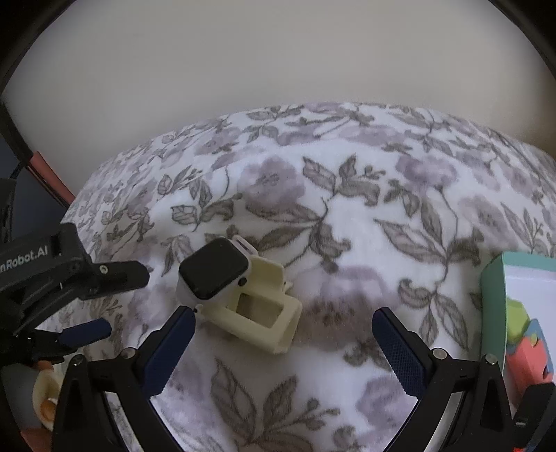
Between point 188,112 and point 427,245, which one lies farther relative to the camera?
point 188,112

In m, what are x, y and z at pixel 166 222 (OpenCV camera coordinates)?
(-0.127, -0.025, 0.211)

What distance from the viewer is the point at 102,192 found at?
340 mm

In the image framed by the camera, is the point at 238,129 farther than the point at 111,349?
Yes

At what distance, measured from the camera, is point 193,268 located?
0.370 feet

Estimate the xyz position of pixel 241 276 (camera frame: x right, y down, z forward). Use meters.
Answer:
(-0.022, 0.018, 0.117)

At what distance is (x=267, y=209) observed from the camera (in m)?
0.180

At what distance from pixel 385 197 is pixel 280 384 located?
15.8cm

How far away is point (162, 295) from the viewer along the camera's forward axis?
0.539 feet

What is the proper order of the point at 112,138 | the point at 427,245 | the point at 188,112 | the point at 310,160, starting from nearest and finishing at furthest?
the point at 427,245
the point at 310,160
the point at 188,112
the point at 112,138

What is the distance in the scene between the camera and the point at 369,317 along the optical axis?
119 millimetres

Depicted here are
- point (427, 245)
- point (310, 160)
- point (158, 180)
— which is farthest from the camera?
point (158, 180)

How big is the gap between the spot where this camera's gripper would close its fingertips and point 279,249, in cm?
4.5

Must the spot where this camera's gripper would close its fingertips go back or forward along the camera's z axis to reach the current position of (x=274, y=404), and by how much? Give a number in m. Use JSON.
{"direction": "back", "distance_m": 0.025}

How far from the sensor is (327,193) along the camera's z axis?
0.174m

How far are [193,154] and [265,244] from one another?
0.210 metres

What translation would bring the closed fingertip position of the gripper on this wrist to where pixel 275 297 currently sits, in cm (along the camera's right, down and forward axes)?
(-0.5, -0.7, -1.0)

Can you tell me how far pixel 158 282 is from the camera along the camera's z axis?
0.172m

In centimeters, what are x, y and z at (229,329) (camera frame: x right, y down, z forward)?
(-2.9, 4.7, 11.1)

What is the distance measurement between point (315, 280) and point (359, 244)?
0.041 meters

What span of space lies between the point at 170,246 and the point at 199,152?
0.161 m

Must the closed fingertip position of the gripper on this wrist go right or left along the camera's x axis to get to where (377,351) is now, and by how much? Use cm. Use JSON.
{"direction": "right", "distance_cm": 5.6}

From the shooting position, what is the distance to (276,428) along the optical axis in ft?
0.313

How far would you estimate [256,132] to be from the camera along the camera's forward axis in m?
0.258

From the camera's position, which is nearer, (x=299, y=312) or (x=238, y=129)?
(x=299, y=312)

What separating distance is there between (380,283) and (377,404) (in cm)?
7.9

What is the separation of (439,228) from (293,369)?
0.146m
